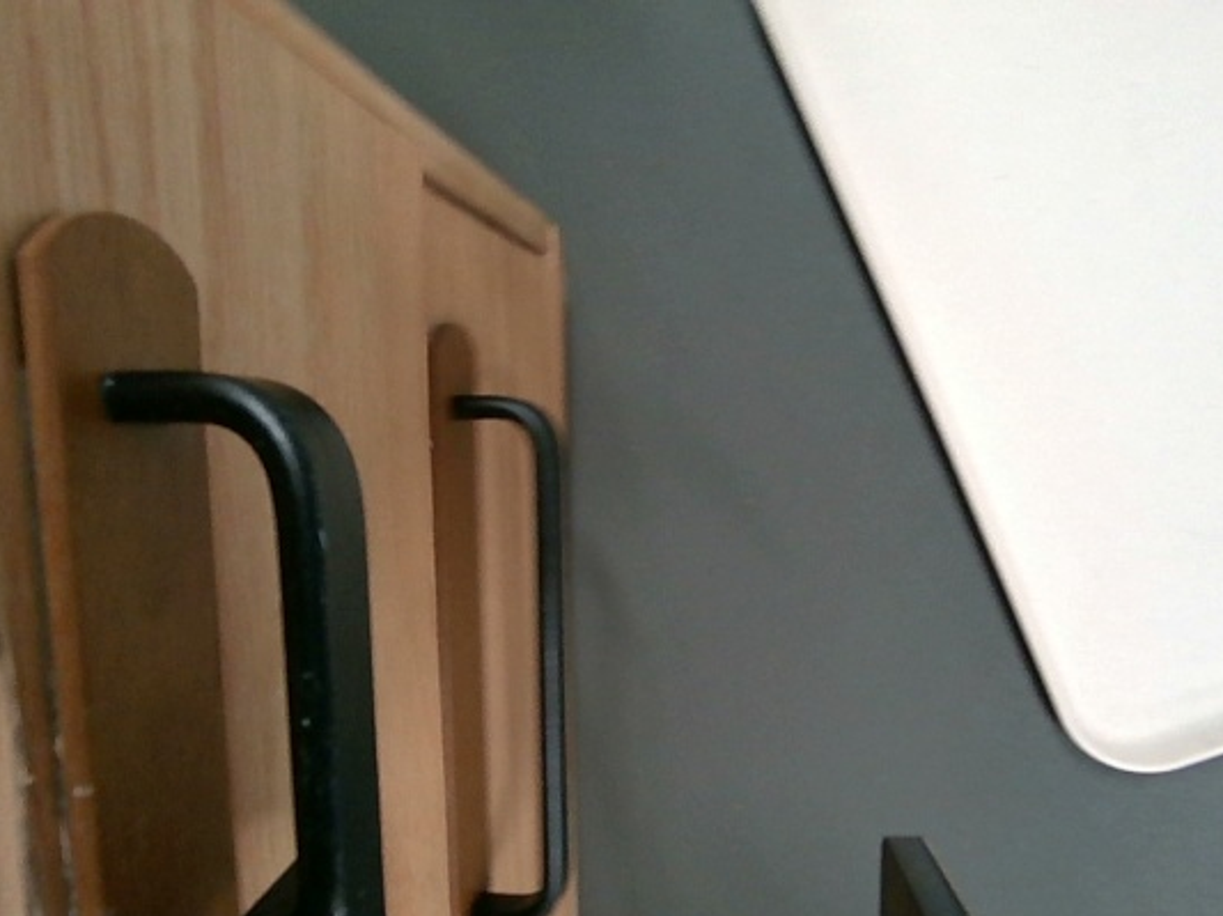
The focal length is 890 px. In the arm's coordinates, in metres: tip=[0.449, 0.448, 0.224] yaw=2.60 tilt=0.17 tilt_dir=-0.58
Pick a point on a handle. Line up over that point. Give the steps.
Handle: at (496, 907)
Spot straight below the gripper: (741, 605)
Offset right in the picture ≈ -0.068 m
Offset up in the picture ≈ -0.076 m
Picture right, in the arm's axes = (cos(yaw), sin(yaw)) = (cos(2.60), sin(2.60)) = (-0.857, 0.516)
Picture up, in the arm's axes = (-sin(yaw), cos(yaw)) = (-0.516, -0.857)
Move = offset right × picture right + offset up × picture up = -0.068 × (-0.857, 0.516) + (-0.076) × (-0.516, -0.857) = (0.097, 0.030) m
Target = tip + move = (0.449, 0.448) + (0.097, 0.030) = (0.546, 0.478) m
Length of the move = √(0.097² + 0.030²) = 0.102 m
Lined up already (within 0.02 m)? 0.102 ≥ 0.02, so no
